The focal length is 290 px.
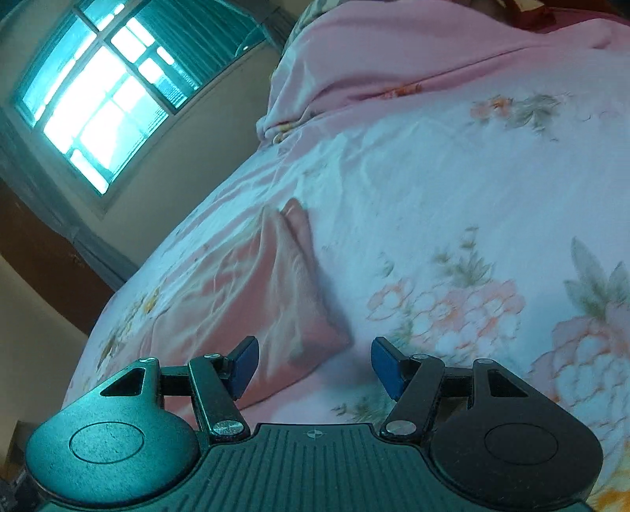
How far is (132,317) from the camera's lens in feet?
2.054

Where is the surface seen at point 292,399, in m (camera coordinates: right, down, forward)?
(-0.014, 0.084, 0.184)

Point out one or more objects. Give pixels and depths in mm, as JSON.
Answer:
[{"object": "garment", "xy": [256, 291], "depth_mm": 280}]

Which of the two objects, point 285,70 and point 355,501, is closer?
point 355,501

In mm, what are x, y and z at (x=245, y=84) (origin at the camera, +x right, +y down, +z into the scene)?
(-365, -1015, 1309)

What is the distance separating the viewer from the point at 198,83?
140.3cm

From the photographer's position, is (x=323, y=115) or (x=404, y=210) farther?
(x=323, y=115)

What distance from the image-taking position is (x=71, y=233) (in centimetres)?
141.6

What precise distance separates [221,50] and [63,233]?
60.59 inches

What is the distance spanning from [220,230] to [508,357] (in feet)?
1.634

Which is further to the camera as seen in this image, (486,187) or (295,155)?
(295,155)

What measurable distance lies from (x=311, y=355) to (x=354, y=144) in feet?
0.986

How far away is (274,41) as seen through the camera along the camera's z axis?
1.148 metres

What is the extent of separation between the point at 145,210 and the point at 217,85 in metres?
0.855

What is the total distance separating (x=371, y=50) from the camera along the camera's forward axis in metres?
0.360

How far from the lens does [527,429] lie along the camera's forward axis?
4.7cm

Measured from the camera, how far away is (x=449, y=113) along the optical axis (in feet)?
0.933

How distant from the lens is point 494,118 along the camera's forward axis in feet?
0.756
